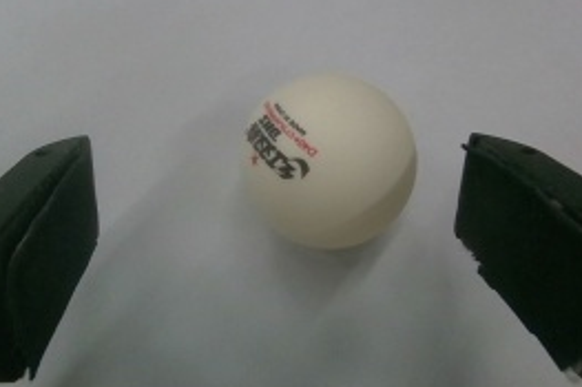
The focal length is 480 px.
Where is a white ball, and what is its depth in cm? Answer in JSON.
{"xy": [328, 160], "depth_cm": 9.4}
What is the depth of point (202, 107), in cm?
14.0
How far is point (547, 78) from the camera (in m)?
0.157
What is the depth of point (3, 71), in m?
0.141
